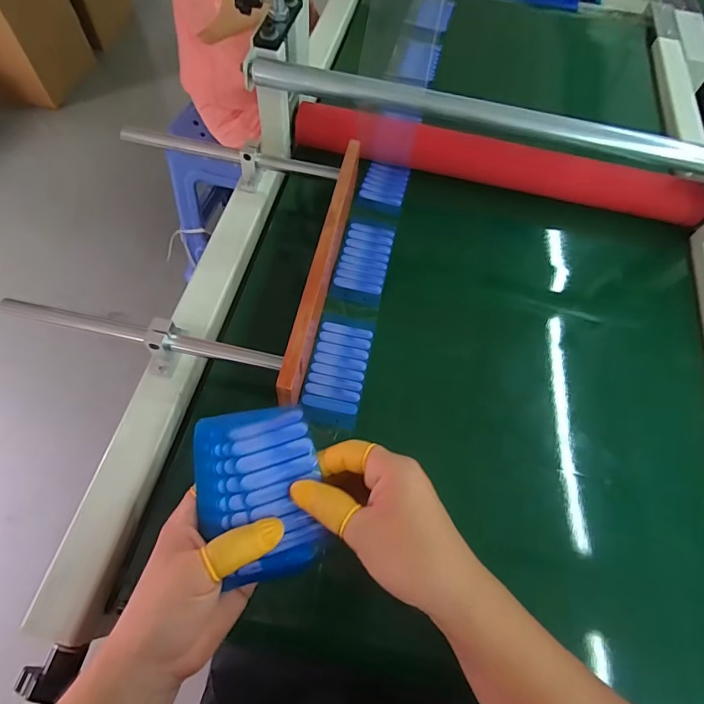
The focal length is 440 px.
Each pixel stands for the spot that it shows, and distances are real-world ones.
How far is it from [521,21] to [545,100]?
0.279 metres

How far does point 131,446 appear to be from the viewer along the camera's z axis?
14.39 inches

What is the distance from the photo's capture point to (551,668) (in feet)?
0.792

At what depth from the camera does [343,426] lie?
1.315ft

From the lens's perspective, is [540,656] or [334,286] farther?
[334,286]

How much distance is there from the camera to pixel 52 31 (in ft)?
5.561

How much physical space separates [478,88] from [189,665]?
2060 mm

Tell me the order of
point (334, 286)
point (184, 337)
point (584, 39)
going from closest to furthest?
point (184, 337)
point (334, 286)
point (584, 39)

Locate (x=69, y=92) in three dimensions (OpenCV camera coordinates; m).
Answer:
(-1.145, -1.051, 1.780)

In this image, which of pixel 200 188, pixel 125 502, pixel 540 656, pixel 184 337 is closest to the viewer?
pixel 540 656

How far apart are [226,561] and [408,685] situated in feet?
0.926

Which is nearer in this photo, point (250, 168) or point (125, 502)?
point (125, 502)

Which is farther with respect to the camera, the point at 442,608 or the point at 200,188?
the point at 200,188

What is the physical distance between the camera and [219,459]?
0.293 meters

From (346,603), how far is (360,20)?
917mm

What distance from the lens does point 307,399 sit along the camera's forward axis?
40.3cm

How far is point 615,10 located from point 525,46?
0.895m

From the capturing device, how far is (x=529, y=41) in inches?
62.78

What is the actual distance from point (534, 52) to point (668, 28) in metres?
0.992

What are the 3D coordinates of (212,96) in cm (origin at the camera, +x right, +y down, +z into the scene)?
(-26.9, -49.4, 84.8)

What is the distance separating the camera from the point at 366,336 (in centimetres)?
44.0

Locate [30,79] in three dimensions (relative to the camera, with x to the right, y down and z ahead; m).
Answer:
(-1.213, -1.027, 1.655)

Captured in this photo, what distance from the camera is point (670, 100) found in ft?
2.208
